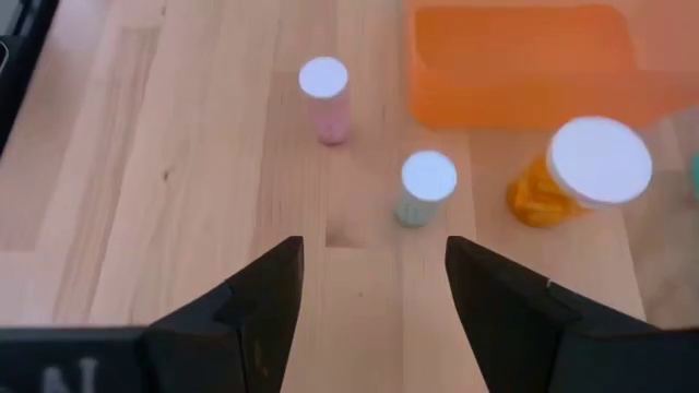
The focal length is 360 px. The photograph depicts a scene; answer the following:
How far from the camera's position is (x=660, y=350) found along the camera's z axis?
4.5 cm

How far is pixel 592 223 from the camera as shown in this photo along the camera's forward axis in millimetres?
220

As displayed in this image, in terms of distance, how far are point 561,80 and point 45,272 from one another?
31.3 cm

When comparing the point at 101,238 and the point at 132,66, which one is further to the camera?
the point at 132,66

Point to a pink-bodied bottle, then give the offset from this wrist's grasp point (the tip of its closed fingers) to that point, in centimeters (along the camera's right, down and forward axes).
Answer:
[324,99], offset (-2.4, -7.0, 7.7)

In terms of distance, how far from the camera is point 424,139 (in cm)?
23.9

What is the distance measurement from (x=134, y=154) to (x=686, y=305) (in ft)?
1.17

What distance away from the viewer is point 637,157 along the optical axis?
6.41 inches

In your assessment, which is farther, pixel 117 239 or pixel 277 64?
pixel 277 64

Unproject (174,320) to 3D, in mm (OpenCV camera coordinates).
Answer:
(-30, 21, 60)

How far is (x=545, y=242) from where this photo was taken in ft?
0.70

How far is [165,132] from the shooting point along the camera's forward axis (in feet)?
0.81

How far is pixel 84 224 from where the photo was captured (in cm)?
21.9

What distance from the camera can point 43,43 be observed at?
0.915 ft

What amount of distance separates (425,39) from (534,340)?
0.815 ft

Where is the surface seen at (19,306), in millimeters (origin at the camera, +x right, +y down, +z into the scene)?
(-191, 63, 201)

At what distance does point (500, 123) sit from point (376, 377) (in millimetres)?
176

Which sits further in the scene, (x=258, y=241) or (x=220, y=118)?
(x=220, y=118)
